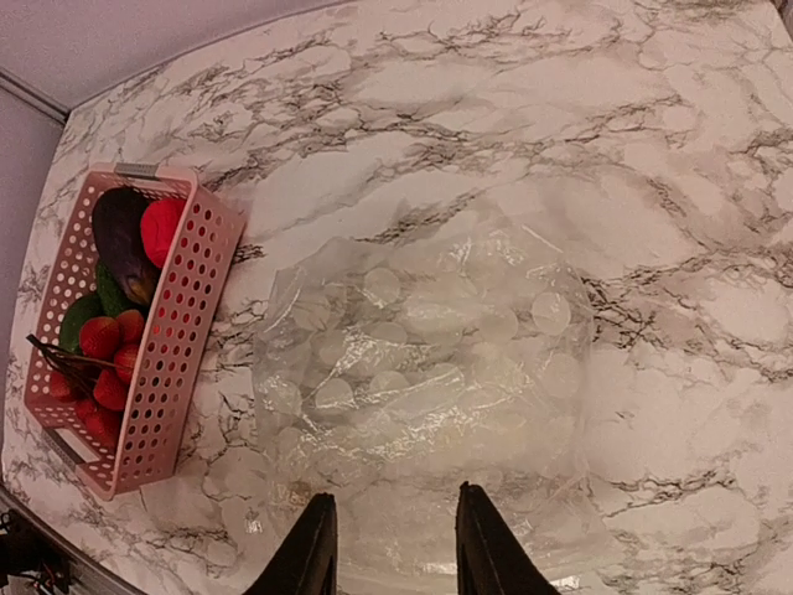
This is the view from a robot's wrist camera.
1. How far across, left or right, is the basket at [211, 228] from the jaws (mm)? Use a full sentence.
To be in line with the basket, the fingertips should slide 151 millimetres to the left.
2. How far back from the lens is the basket (mm)? Tell me briefly.
The basket lies at roughly 346 millimetres from the camera.
